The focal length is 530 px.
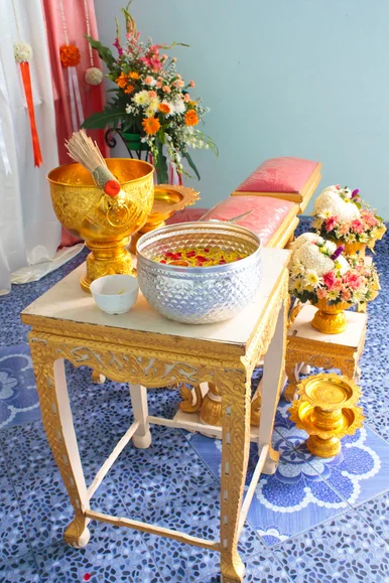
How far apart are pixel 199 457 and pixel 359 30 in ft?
7.13

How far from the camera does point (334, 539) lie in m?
1.32

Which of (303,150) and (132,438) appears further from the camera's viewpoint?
(303,150)

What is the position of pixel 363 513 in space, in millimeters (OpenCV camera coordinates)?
(446, 586, 1386)

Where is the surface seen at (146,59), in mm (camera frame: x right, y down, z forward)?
(-230, -1111, 2530)

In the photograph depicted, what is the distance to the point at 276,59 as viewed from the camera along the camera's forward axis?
9.03 ft

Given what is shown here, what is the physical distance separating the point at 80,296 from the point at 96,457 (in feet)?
2.39

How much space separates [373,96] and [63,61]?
162cm

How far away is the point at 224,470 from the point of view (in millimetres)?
1057

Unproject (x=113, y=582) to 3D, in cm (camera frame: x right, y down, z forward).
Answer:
(-19, 69, 124)

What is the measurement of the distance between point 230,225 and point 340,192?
126 cm

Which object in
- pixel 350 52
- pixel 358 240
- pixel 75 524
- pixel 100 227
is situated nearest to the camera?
pixel 100 227

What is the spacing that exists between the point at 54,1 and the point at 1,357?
1.81m

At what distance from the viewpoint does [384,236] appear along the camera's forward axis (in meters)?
2.94

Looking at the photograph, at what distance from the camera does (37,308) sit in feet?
3.37

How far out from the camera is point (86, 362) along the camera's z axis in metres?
1.04

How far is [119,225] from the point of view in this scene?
1.05 meters

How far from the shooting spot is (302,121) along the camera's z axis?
2827 mm

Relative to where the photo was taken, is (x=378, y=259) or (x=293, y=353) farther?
(x=378, y=259)

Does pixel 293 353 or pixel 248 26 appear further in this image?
pixel 248 26

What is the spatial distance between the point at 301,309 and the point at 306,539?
0.80 metres

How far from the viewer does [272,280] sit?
1.10m

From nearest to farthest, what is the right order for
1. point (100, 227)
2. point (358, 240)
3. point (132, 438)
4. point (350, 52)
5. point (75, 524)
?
1. point (100, 227)
2. point (75, 524)
3. point (132, 438)
4. point (358, 240)
5. point (350, 52)
